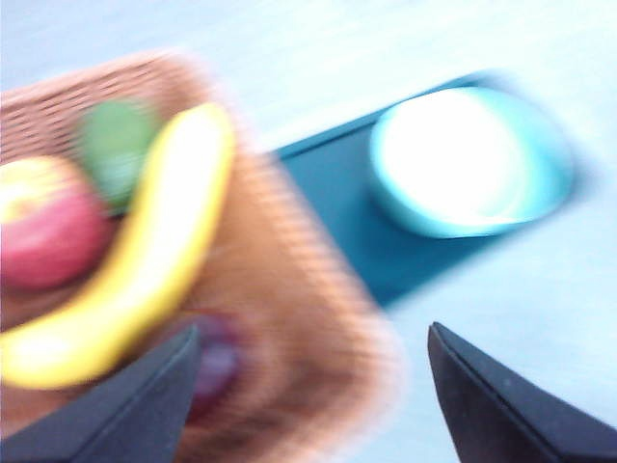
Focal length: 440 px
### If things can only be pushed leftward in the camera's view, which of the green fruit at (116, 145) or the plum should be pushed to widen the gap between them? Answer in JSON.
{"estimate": "the green fruit"}

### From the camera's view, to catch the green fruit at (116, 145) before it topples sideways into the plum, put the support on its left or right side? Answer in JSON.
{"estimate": "right"}

